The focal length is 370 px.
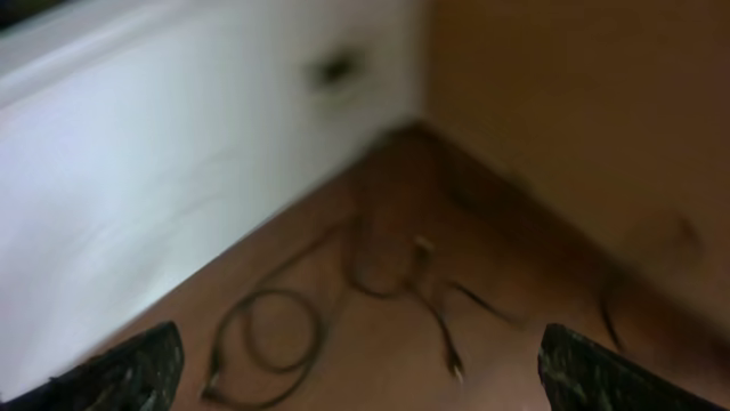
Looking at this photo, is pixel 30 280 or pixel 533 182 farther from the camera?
pixel 533 182

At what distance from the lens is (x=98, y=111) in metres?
0.37

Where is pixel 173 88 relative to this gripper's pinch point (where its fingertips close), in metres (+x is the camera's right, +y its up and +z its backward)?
(-0.206, 0.162, -0.309)

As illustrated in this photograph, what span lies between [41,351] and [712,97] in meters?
0.85

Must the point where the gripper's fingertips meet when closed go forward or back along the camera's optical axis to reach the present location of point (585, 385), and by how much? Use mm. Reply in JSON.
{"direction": "back", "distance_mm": 19}

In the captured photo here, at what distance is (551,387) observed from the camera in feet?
0.29

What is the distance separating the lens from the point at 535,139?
581mm

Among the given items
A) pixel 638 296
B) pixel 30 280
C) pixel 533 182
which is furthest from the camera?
pixel 533 182

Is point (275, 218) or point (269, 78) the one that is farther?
point (275, 218)

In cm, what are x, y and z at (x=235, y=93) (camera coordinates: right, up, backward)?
(-15.7, 13.9, -46.0)

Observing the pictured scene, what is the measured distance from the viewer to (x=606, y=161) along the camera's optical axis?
19.90 inches

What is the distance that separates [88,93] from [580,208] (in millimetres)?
666

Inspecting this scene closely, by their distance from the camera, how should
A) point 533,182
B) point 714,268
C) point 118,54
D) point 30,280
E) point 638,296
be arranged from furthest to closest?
point 533,182, point 638,296, point 714,268, point 30,280, point 118,54

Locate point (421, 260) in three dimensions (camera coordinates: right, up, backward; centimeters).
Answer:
(9.7, -9.1, -60.1)

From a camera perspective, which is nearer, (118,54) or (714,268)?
(118,54)

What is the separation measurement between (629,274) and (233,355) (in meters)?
0.61

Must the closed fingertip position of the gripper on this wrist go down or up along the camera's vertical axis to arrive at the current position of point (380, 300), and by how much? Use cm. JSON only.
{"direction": "down", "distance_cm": 11.3}

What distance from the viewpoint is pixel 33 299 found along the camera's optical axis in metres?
0.44

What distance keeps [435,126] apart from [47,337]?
0.72 metres

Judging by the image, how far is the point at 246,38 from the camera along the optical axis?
42.5 cm

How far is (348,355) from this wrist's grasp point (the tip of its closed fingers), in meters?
0.47

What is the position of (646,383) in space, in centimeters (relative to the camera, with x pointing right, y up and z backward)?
(4.9, -3.1, -6.3)

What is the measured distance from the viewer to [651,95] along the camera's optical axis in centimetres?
40.6

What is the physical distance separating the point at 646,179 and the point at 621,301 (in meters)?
0.19

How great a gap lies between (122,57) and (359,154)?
0.45 metres

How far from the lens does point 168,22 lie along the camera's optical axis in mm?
366

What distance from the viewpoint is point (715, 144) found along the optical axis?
386 mm
